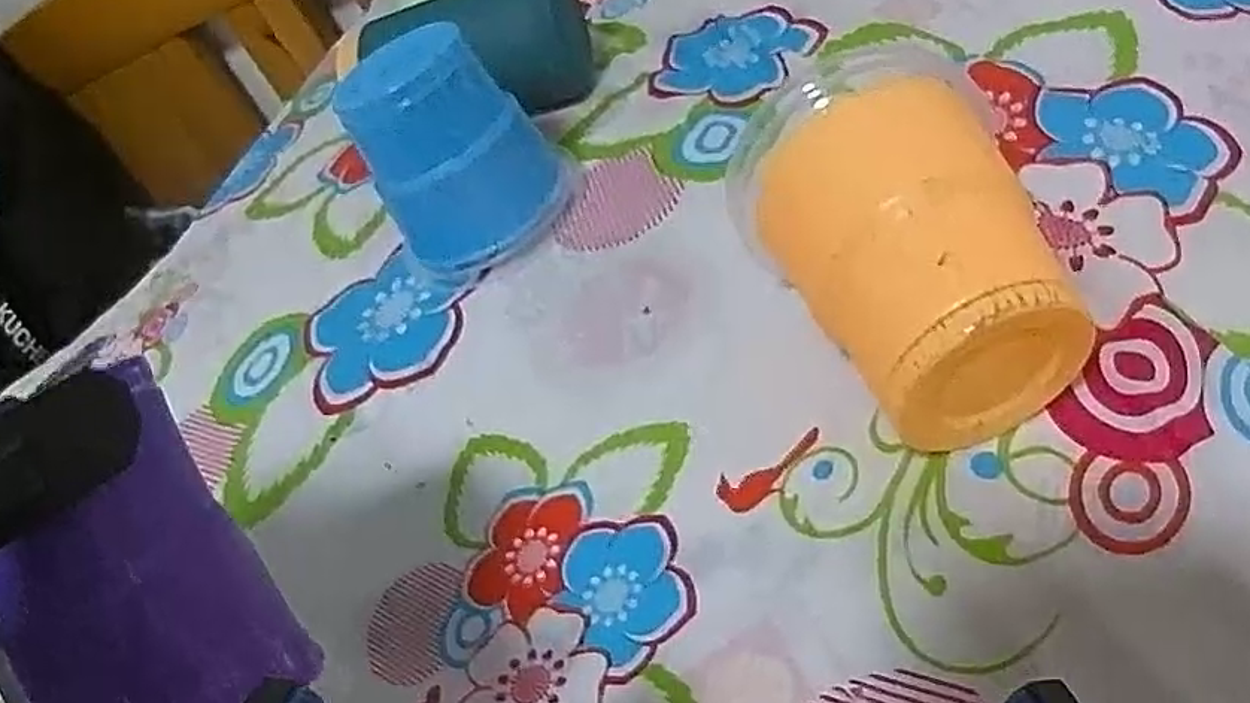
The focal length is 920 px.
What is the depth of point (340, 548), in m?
0.277
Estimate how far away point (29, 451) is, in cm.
11.9
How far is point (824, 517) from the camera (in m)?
0.223
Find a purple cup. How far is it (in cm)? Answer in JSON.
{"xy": [132, 621], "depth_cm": 14.0}
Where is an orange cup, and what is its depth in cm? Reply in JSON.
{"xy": [886, 203], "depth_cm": 19.5}
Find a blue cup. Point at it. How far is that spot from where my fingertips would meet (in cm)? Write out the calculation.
Where the fingertips would meet: at (665, 694), depth ≈ 12.9 cm
Blue cup: at (472, 184), depth ≈ 30.6 cm
Forward = object depth - fingertip depth = 30.6 - 12.9 = 17.7 cm
Right of the fingertips ≈ -6.5 cm
Down from the fingertips ≈ -12.5 cm
Straight-line distance = √(forward² + right² + down²) = √(17.7² + (-6.5)² + (-12.5)²) = 22.6 cm
